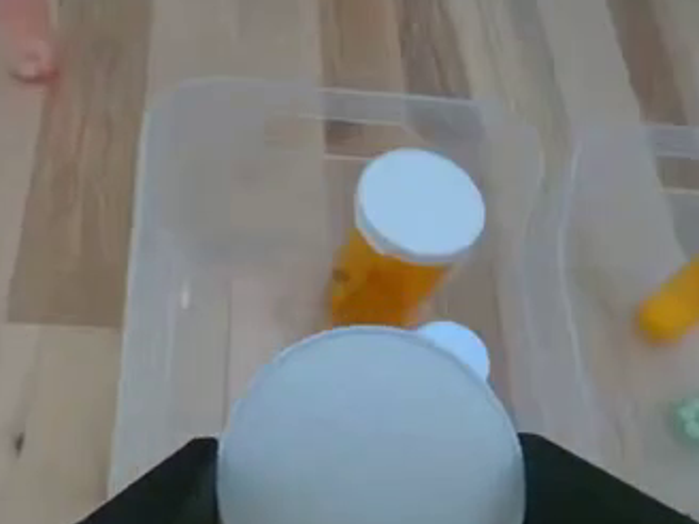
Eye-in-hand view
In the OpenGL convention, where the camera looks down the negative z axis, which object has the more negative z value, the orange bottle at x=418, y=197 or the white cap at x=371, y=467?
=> The orange bottle
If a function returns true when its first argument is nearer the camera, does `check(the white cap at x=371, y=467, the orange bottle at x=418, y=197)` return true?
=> Yes
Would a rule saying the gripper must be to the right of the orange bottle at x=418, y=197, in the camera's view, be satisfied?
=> No
